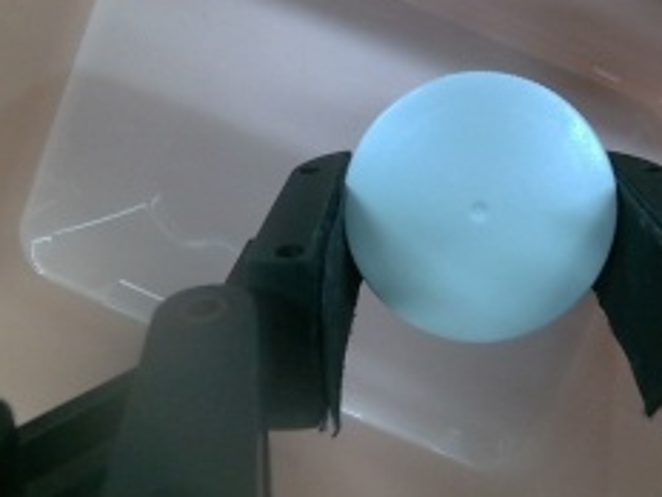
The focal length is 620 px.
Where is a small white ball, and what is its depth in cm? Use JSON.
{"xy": [480, 221], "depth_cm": 8.9}
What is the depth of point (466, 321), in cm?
9.0
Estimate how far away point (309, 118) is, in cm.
21.8
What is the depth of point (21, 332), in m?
0.20
